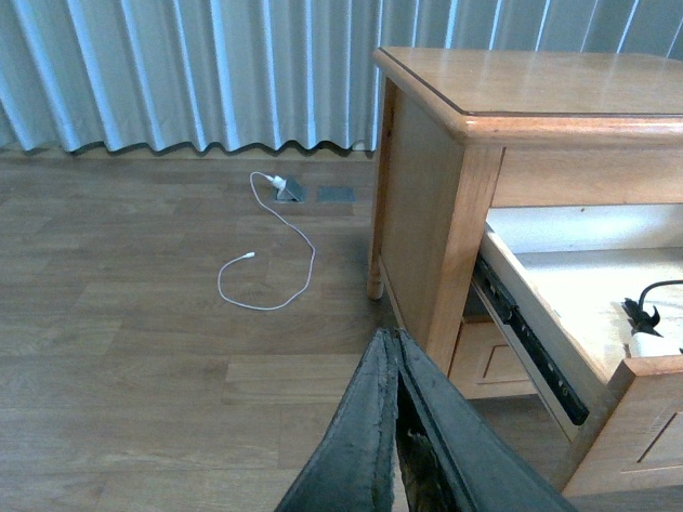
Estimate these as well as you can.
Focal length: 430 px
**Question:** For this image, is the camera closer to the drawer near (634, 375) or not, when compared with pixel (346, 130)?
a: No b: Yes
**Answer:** b

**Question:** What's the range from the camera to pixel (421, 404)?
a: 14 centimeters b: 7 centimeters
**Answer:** b

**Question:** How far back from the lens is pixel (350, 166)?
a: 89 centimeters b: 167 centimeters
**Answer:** b

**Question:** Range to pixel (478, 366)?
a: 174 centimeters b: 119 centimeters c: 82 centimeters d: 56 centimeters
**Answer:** d

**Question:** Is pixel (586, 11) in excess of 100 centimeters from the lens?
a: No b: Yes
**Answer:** b

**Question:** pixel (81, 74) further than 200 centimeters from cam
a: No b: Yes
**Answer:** a

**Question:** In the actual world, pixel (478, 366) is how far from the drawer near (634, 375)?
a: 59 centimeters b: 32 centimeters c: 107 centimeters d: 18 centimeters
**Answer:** b

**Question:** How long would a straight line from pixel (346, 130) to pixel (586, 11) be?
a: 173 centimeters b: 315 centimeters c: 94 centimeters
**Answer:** c

